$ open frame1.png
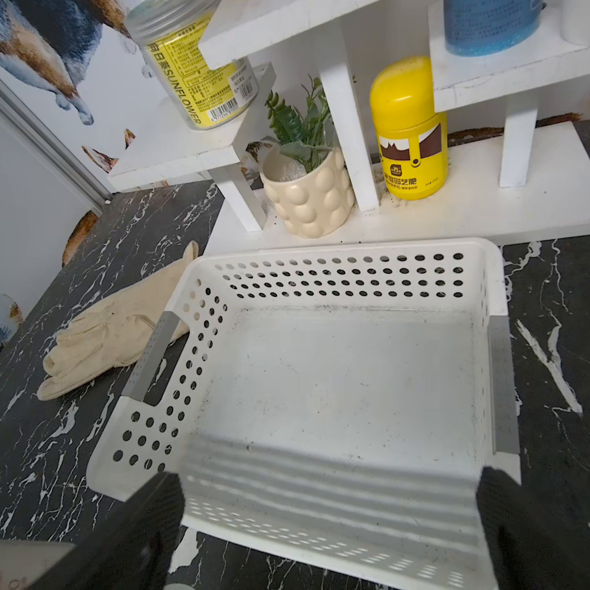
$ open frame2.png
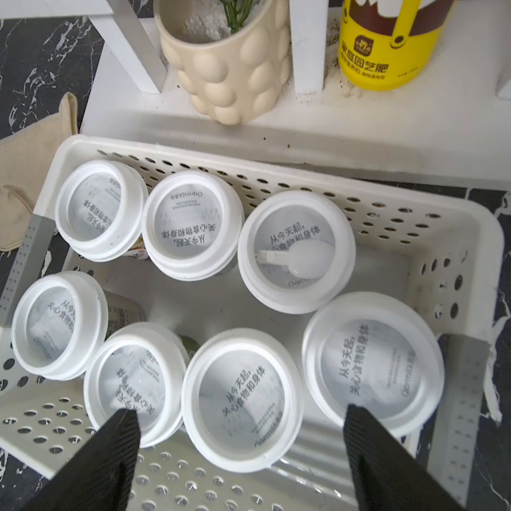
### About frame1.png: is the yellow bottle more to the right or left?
Right.

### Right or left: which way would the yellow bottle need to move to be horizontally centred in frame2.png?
Left.

